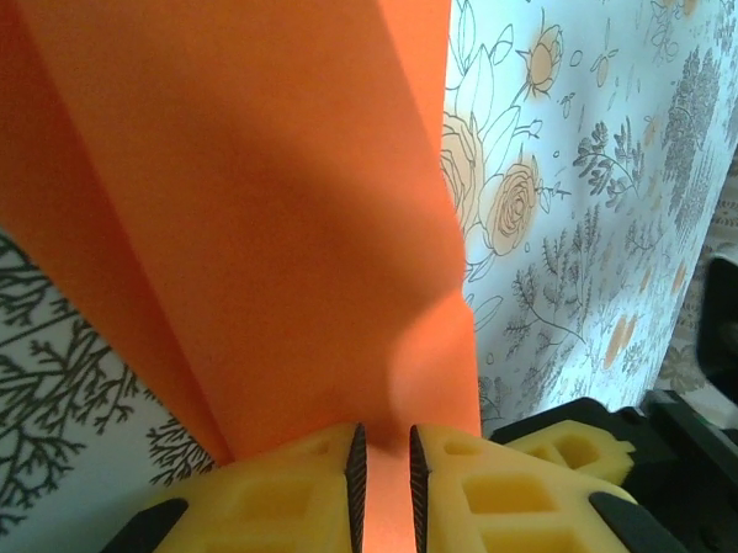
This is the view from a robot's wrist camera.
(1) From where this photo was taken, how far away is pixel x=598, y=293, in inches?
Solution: 9.3
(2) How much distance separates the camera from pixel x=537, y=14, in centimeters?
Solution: 11.3
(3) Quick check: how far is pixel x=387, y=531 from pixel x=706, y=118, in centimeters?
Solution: 37.4
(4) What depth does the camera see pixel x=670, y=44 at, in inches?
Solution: 8.3
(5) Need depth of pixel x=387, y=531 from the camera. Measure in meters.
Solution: 0.109
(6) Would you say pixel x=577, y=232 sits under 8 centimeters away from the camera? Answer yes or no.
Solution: No
